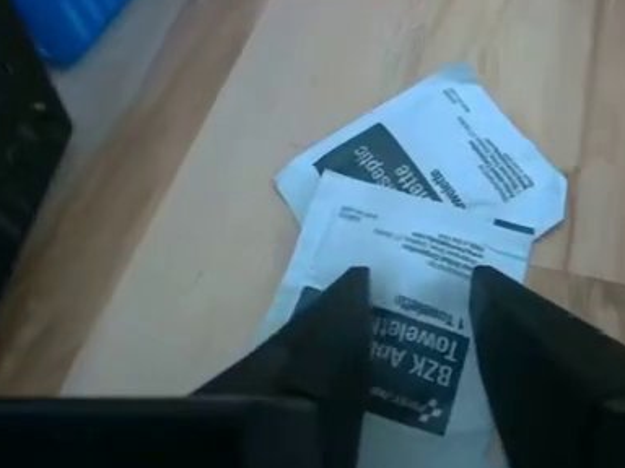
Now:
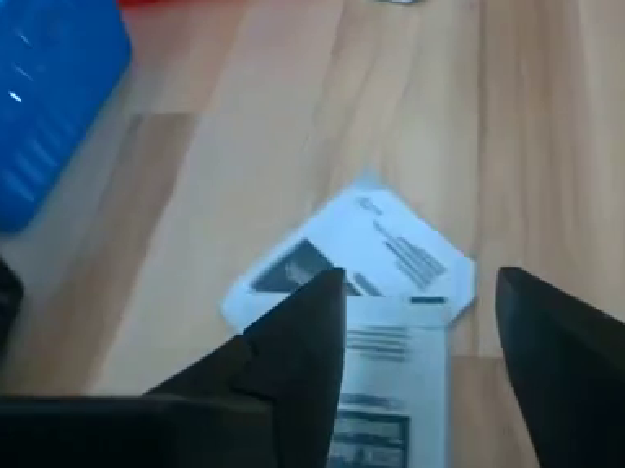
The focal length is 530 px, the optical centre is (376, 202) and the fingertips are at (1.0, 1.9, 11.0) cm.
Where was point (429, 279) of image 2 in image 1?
[515, 191]
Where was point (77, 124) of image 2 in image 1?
out of view
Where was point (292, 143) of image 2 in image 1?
[376, 20]
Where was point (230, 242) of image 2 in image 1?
[295, 115]
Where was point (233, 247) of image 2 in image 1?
[299, 120]
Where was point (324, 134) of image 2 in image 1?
[417, 18]
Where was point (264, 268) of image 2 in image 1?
[331, 148]
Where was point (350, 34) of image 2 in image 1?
out of view
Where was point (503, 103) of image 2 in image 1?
[624, 18]
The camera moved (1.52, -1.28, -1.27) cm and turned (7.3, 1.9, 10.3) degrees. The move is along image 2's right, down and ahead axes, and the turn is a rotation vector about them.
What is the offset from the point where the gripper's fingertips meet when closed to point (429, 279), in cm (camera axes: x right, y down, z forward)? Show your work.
Match in image 1: (515, 191)
Lens distortion: small
Corrected for the turn = (515, 191) rotated by (-7.3, -1.9, -10.3) degrees = (499, 235)
Parallax in x = 499 - 429 = 70 px
Pixels from centre = 499 - 376 = 123 px
Depth = (focal length × move right - pixels from centre × move ahead) / parallax = (530 × 1.52 - 123 × (-1.27)) / 70 = (805.6 - (-156.21)) / 70 = 961.81 / 70 = 13.7 cm
Right of the camera = (x - centre x) × depth / focal length = (429 - 376) × 13.7 / 530 = 1.4 cm
Down from the camera = (y - centre y) × depth / focal length = (279 - 202) × 13.7 / 530 = 2.0 cm
Offset = (right, down, depth) - fingertips = (1.4, 2.0, 13.7) - (1.0, 1.9, 11.0) = (0.4, 0.1, 2.7) cm
Is that point where the fingertips would close? no
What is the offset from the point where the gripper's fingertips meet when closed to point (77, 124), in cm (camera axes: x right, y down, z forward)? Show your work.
Match in image 1: out of view, so can't triangulate
Estimated depth ≈ 19.5 cm
Right of the camera = (x - centre x) × depth / focal length = (77 - 376) × 19.5 / 530 = -11.0 cm
Down from the camera = (y - centre y) × depth / focal length = (124 - 202) × 19.5 / 530 = -2.9 cm
Offset = (right, down, depth) - fingertips = (-11.0, -2.9, 19.5) - (1.0, 1.9, 11.0) = (-12.0, -4.8, 8.5) cm
Is that point where the fingertips would close? no
